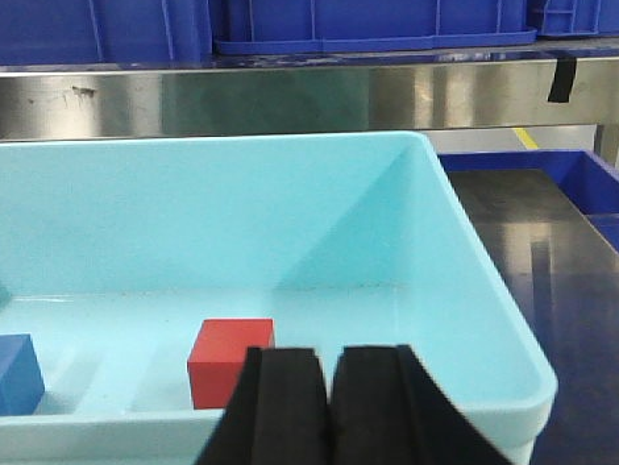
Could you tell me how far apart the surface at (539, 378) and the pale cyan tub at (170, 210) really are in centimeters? Around 26.1 cm, point to point.
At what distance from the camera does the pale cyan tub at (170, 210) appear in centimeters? 39.0 cm.
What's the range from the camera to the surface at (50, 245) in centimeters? 39.9 cm from the camera.
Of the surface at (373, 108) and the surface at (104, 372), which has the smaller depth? The surface at (104, 372).
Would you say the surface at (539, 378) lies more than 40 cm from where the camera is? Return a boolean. false
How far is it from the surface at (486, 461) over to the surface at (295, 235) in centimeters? Looks like 31.8 cm.
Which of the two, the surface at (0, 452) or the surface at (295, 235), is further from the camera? The surface at (295, 235) is further.
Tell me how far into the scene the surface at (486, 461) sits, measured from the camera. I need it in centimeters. It's about 8.2 cm away.
